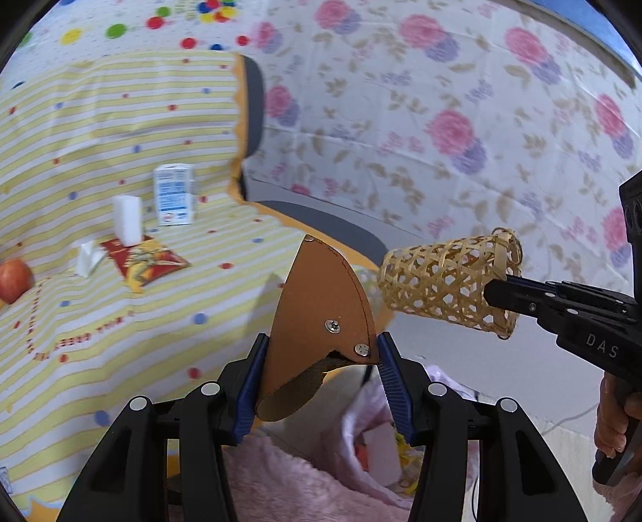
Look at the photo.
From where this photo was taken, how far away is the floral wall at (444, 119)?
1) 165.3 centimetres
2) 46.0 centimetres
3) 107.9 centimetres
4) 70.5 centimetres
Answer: 2
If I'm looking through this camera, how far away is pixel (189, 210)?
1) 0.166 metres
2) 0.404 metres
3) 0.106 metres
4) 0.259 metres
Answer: 2
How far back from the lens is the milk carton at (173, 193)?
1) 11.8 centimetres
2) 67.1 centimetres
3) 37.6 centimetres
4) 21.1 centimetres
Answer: 3
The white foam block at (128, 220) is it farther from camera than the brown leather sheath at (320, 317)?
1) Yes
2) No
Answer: 1
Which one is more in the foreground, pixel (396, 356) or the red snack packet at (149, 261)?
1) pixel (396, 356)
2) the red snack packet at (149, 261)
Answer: 1
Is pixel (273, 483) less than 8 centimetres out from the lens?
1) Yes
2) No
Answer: 2
